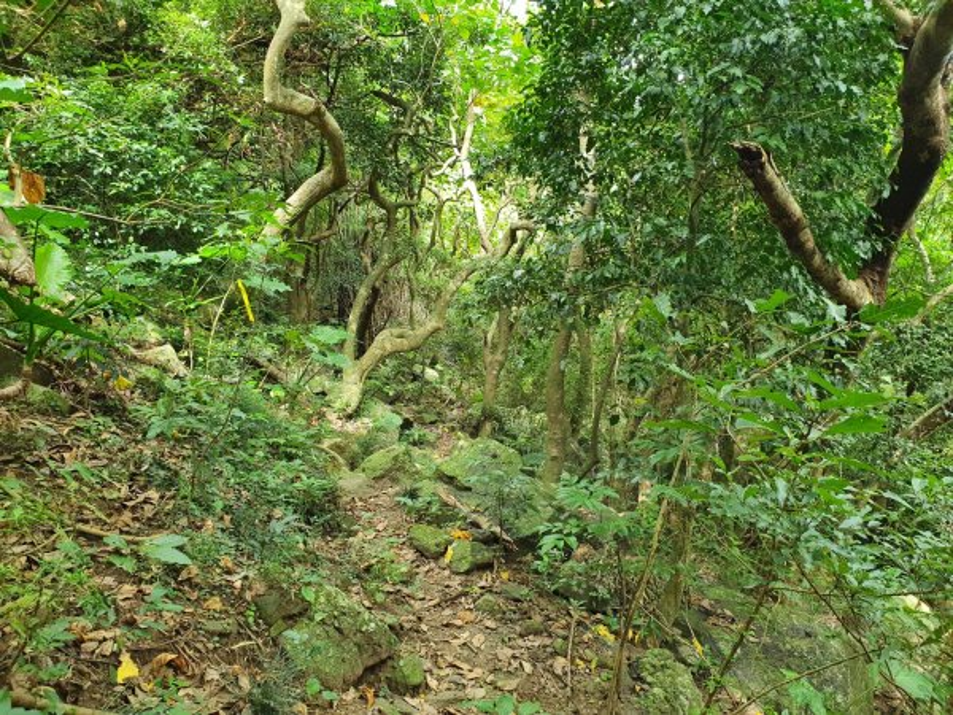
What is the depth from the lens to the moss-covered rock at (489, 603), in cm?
457.0
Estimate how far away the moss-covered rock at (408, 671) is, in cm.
348.2
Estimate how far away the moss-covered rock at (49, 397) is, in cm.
350.0
